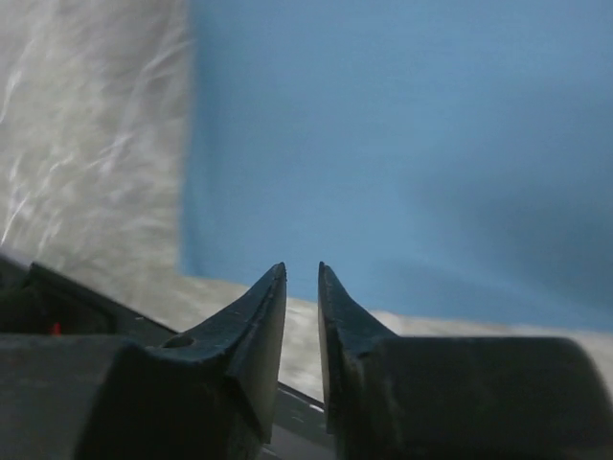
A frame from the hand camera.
In this wrist-cam shot, is the cloth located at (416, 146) on the left or the right side of the fingers? Tell me briefly. The cloth lies to the gripper's right.
Give me the range from the camera to the cloth. Round it. Use a full sentence. From where the picture was taken, the cloth is about 24 centimeters away.
